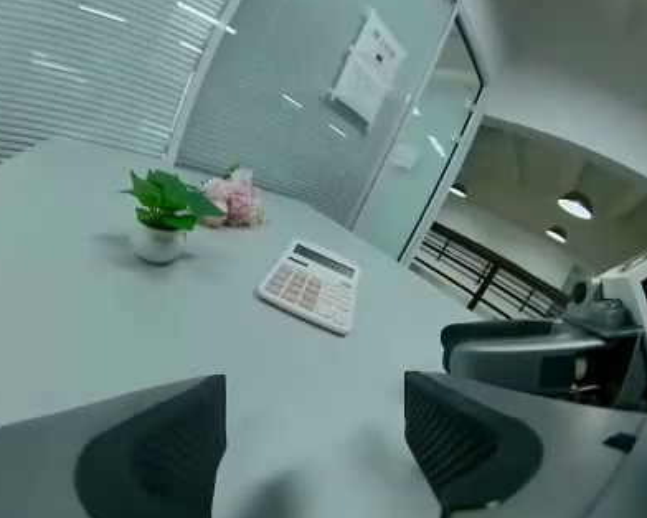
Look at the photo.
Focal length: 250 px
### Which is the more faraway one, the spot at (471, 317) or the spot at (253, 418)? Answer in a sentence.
Of the spot at (471, 317) and the spot at (253, 418), the one farther from the camera is the spot at (471, 317).

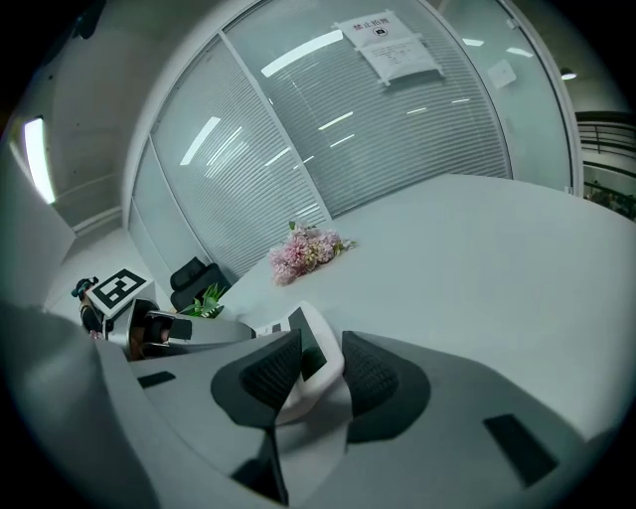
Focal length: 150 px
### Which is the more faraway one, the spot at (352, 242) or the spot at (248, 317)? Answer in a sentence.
Of the spot at (352, 242) and the spot at (248, 317), the one farther from the camera is the spot at (352, 242).

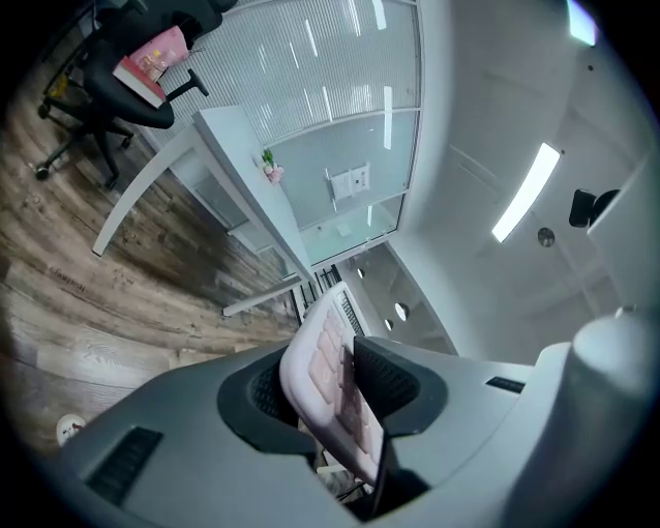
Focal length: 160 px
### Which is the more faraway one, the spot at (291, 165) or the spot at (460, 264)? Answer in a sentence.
Of the spot at (291, 165) and the spot at (460, 264), the one farther from the camera is the spot at (460, 264).

